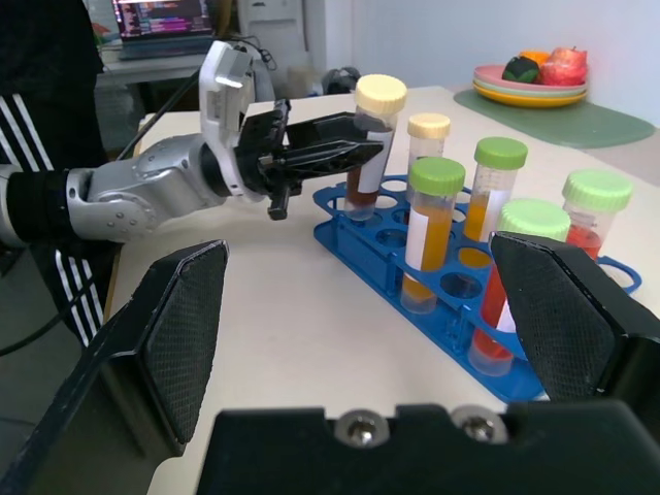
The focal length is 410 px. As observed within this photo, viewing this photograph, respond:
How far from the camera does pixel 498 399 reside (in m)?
0.250

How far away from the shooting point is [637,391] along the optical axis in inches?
2.46

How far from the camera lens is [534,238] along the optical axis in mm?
91

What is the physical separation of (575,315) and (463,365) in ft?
0.690

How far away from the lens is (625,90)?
65.7 centimetres

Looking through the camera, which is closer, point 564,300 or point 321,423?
point 321,423

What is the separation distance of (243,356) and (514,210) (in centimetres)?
19.6

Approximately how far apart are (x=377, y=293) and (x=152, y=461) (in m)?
0.273

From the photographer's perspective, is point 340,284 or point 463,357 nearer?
point 463,357

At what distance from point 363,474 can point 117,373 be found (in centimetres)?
3.9

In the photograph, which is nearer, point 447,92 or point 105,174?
point 105,174

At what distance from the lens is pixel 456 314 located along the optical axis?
29.3 cm

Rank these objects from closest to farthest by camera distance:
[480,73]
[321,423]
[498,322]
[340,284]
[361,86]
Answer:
[321,423] → [498,322] → [361,86] → [340,284] → [480,73]

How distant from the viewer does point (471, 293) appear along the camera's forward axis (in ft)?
0.886

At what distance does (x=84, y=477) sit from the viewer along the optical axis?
5.5cm

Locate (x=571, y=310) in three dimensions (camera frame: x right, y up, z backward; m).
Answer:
(0.044, -0.012, -0.072)

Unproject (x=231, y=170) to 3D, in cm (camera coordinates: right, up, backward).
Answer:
(-6.6, 5.3, -28.8)

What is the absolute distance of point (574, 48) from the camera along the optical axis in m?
0.720

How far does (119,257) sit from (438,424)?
383mm

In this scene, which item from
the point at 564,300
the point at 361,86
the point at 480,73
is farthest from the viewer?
the point at 480,73

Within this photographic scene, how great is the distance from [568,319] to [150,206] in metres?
0.300

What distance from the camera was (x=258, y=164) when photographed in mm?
288

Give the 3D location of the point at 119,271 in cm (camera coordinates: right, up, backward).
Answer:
(-17.9, -2.3, -35.2)
